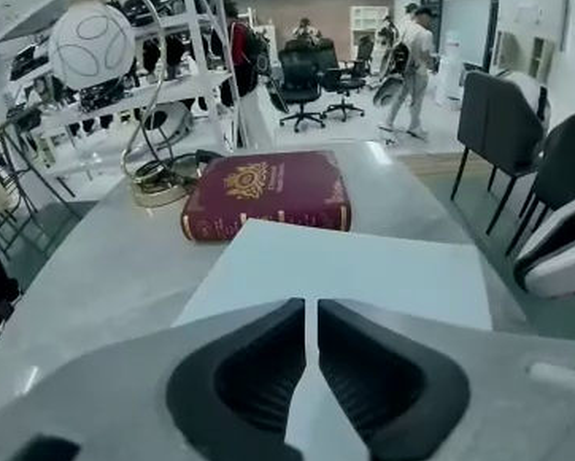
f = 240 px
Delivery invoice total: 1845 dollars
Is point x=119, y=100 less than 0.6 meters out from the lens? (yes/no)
No.
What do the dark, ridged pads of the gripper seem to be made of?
They seem to be made of black rubber or soft plastic.
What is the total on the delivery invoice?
The delivery invoice total is 1845 dollars.
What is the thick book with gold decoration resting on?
A grey tabletop
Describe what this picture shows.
A gripper points at a white sheet and a dark red book with gold decoration on a grey table, with chairs, shelves and people in the room behind.
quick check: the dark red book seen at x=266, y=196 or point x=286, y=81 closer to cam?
dark red book seen at x=266, y=196
